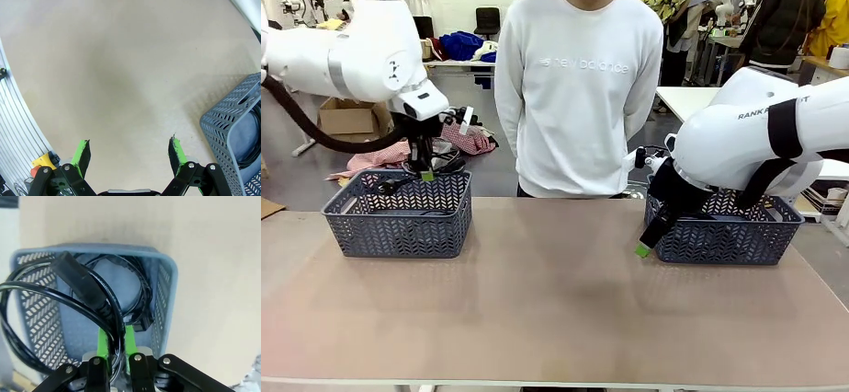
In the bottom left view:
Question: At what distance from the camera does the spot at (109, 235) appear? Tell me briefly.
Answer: Depth: 31.1 centimetres.

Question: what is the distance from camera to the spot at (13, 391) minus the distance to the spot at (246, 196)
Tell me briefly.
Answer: The spot at (13, 391) is 174.0 centimetres farther back.

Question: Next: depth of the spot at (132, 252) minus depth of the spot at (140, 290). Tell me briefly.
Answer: About -14.6 centimetres.

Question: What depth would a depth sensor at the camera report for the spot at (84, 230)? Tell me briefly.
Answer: Close to 31.0 centimetres.

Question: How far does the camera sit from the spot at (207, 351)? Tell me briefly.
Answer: It's 39.2 centimetres away.

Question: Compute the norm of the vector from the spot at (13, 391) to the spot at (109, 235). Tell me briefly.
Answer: ~283.4 centimetres

